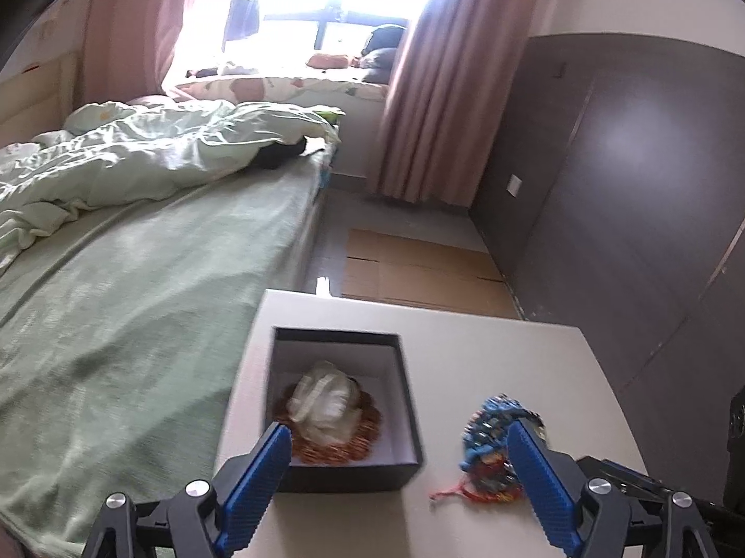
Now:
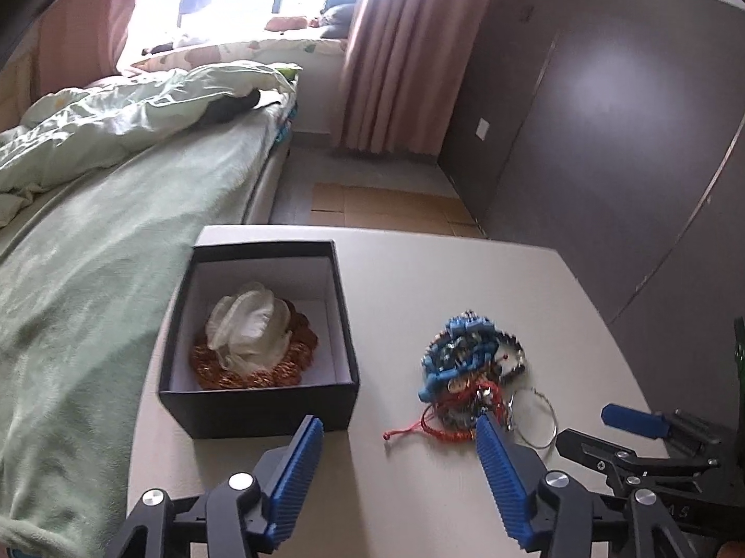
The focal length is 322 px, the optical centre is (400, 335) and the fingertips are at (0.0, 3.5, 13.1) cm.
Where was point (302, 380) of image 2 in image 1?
[372, 453]
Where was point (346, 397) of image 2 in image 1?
[411, 471]
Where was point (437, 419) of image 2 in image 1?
[472, 484]
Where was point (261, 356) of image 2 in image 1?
[337, 430]
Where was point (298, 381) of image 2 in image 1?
[369, 454]
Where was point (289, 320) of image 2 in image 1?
[357, 399]
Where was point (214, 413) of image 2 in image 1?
[300, 482]
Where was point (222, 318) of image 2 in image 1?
[305, 397]
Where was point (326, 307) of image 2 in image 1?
[385, 386]
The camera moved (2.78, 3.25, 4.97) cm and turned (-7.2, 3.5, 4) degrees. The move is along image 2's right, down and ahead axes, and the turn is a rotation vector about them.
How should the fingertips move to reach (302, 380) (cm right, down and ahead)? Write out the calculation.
Same point in image 1: (372, 453)
Lens distortion: small
Without the rotation = (372, 453) rotated by (7.2, -3.5, -4) degrees = (360, 412)
Disparity in x = 360 - 302 = 58 px
Pixels from centre = 360 - 400 = -40 px
Depth = (focal length * move right - pixels from centre * move ahead) / disparity = (322 * 2.78 - (-40) * 4.97) / 58 = (895.16 - (-198.8)) / 58 = 1093.96 / 58 = 18.9 cm
Right of the camera ≈ -6.0 cm
Down from the camera ≈ 2.8 cm
From the fingertips = (right, down, depth) - fingertips = (-6.0, 2.8, 18.9) - (0.0, 3.5, 13.1) = (-6.0, -0.7, 5.8) cm
Between the fingers? no
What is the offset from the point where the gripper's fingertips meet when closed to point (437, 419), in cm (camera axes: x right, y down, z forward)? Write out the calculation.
Same point in image 1: (472, 484)
Lens distortion: too large to triangulate
Depth ≈ 21.5 cm
Right of the camera ≈ 2.6 cm
Down from the camera ≈ 5.8 cm
From the fingertips = (right, down, depth) - fingertips = (2.6, 5.8, 21.5) - (0.0, 3.5, 13.1) = (2.6, 2.3, 8.4) cm
Between the fingers? no
